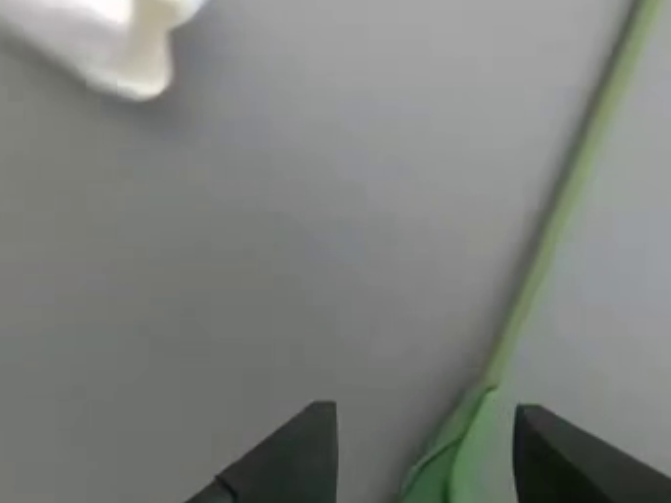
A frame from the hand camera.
Vertical direction from the tool axis to the green stem at x=574, y=179 in wrist view	Up
remaining stroke from the gripper tips to the green stem at x=574, y=179	1.7 in
the green stem at x=574, y=179 left/right from fingers	Right 1.3 in
